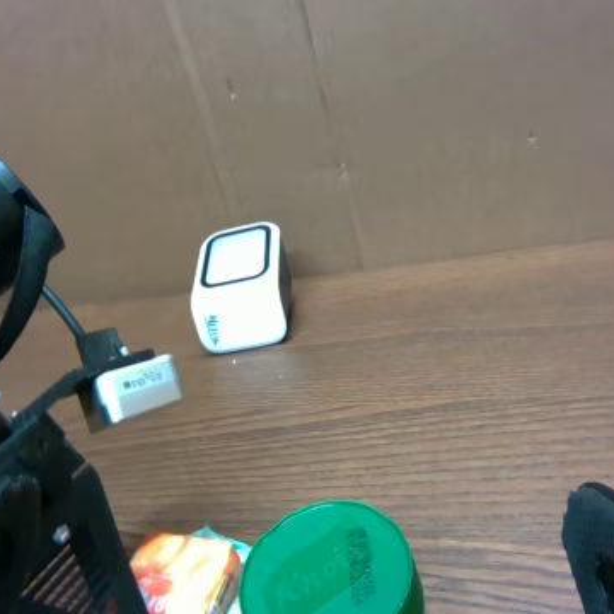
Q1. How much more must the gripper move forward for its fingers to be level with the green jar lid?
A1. 7.3 cm

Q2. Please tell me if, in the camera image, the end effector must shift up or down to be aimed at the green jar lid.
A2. Down

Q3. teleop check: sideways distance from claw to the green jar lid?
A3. Right by 0.9 cm

